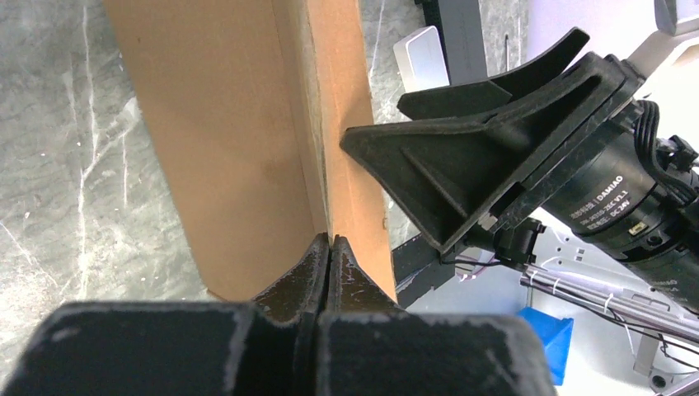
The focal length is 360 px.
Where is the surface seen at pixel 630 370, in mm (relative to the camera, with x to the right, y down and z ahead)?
(698, 419, 870)

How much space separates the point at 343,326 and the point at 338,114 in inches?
6.47

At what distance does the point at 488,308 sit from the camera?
0.811m

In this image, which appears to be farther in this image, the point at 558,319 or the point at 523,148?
the point at 558,319

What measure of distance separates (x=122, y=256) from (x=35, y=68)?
0.153m

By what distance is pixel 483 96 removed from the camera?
23.8 cm

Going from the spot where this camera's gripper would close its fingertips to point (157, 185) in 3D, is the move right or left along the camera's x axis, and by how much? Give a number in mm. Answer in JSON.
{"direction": "left", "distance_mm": 162}

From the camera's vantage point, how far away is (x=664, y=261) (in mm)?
169

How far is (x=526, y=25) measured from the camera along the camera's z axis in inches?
26.95

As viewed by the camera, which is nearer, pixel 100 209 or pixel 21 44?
pixel 21 44

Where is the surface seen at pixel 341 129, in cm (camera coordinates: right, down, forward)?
(-0.4, -3.8, 19.1)

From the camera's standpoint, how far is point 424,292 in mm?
614

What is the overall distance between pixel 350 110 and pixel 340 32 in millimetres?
39

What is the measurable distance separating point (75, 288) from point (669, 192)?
0.397 metres

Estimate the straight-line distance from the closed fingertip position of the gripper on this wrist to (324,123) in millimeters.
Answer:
65

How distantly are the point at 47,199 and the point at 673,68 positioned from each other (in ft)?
1.256

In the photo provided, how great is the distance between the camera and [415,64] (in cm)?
46.4

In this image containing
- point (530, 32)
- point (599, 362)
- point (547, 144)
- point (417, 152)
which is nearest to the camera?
point (547, 144)

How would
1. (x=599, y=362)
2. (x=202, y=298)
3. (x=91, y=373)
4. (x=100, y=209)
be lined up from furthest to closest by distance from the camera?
(x=599, y=362)
(x=202, y=298)
(x=100, y=209)
(x=91, y=373)

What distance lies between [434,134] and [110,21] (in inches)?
10.41

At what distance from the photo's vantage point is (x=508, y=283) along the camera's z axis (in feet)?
2.800

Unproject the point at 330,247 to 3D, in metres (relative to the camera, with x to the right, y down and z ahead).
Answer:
(-0.006, 0.017, 0.126)

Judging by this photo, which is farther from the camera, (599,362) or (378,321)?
(599,362)

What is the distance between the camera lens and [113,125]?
28.2 cm

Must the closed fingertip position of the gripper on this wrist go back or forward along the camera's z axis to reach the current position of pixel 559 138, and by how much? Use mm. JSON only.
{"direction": "back", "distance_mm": 19}

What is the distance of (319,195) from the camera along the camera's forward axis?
0.599 feet

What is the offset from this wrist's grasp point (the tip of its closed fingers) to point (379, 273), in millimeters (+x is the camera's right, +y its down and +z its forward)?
(27, 32, 92)
